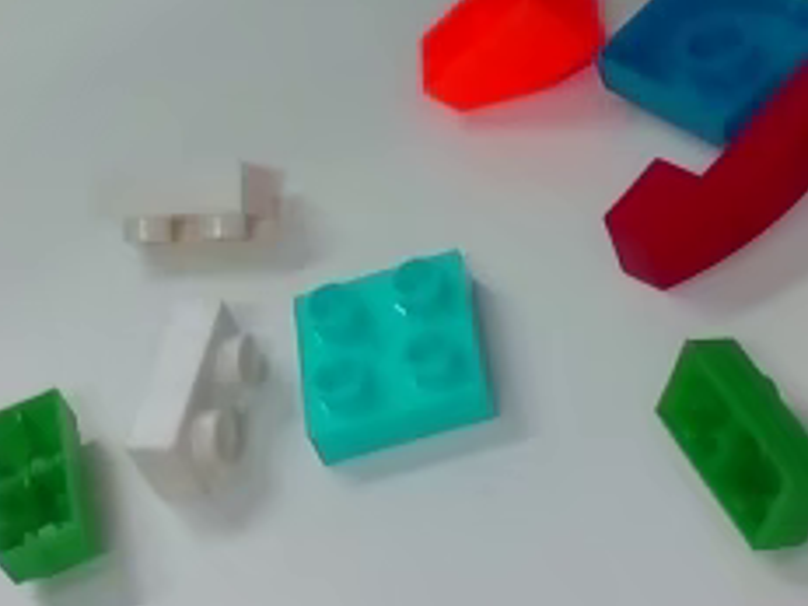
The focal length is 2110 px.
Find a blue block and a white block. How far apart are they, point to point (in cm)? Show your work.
Blue block: at (722, 33), depth: about 39.0 cm
White block: at (187, 443), depth: about 36.3 cm
Difference in the image plane: about 12.0 cm
Depth difference = 39.0 - 36.3 = 2.7 cm
Total distance = sqrt(difference in the image plane^2 + depth difference^2) = sqrt(12.0^2 + 2.7^2) = 12.3 cm
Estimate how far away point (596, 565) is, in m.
0.337
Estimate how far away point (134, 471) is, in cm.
38.0
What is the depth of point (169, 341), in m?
0.376
